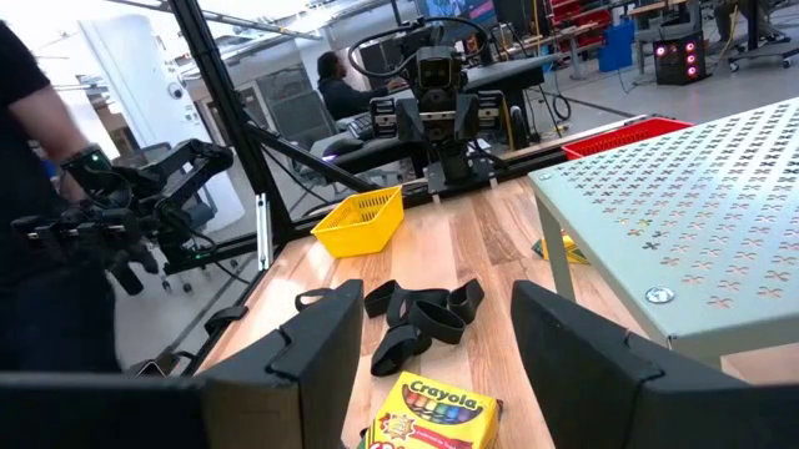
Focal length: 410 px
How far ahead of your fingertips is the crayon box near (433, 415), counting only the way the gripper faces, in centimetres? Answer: 11.0 centimetres
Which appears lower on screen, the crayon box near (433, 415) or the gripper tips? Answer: the crayon box near (433, 415)
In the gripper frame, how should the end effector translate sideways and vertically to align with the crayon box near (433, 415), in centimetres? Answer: 1.1 centimetres right / 15.5 centimetres down
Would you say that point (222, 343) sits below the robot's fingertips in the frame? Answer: yes
